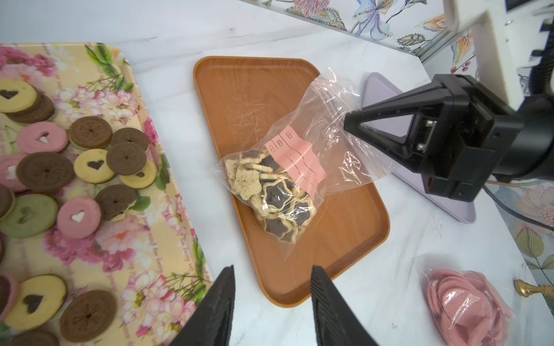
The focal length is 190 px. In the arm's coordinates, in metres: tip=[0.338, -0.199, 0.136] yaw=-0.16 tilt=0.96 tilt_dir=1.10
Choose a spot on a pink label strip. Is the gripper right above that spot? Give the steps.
Pink label strip: pixel (291, 152)
Where the gripper would land: (227, 270)
Gap right in the image ≈ 0.040 m
Gap up in the image ≈ 0.101 m
Image right, in the arm's axes = (cos(yaw), sin(yaw)) = (cos(-0.16), sin(-0.16)) = (0.987, -0.159)
Image up, in the arm's axes = (-sin(yaw), cos(yaw)) = (0.159, 0.987)
Move = gap right × image right + gap up × image up = 0.040 × (0.987, -0.159) + 0.101 × (0.159, 0.987) = (0.056, 0.093) m
Goal = tip + move = (0.338, -0.199) + (0.056, 0.093) = (0.394, -0.106) m
Length of the move = √(0.056² + 0.093²) = 0.109 m
Lined up (within 0.02 m)? 0.109 ≥ 0.02, so no
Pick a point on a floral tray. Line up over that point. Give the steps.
Floral tray: pixel (141, 258)
Where the gripper would land: (227, 270)
Gap right in the image ≈ -0.077 m
Gap up in the image ≈ 0.010 m
Image right, in the arm's axes = (cos(yaw), sin(yaw)) = (cos(-0.16), sin(-0.16)) = (0.987, -0.159)
Image up, in the arm's axes = (-sin(yaw), cos(yaw)) = (0.159, 0.987)
Move = gap right × image right + gap up × image up = -0.077 × (0.987, -0.159) + 0.010 × (0.159, 0.987) = (-0.074, 0.022) m
Goal = tip + move = (0.338, -0.199) + (-0.074, 0.022) = (0.264, -0.177) m
Length of the move = √((-0.074)² + 0.022²) = 0.077 m
Lined up before the move (within 0.02 m)? 0.077 ≥ 0.02, so no
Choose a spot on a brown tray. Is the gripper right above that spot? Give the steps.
Brown tray: pixel (251, 90)
Where the gripper would land: (227, 270)
Gap right in the image ≈ 0.012 m
Gap up in the image ≈ 0.222 m
Image right, in the arm's axes = (cos(yaw), sin(yaw)) = (cos(-0.16), sin(-0.16)) = (0.987, -0.159)
Image up, in the arm's axes = (-sin(yaw), cos(yaw)) = (0.159, 0.987)
Move = gap right × image right + gap up × image up = 0.012 × (0.987, -0.159) + 0.222 × (0.159, 0.987) = (0.047, 0.217) m
Goal = tip + move = (0.338, -0.199) + (0.047, 0.217) = (0.385, 0.018) m
Length of the move = √(0.047² + 0.217²) = 0.222 m
Lined up (within 0.02 m)? 0.222 ≥ 0.02, so no
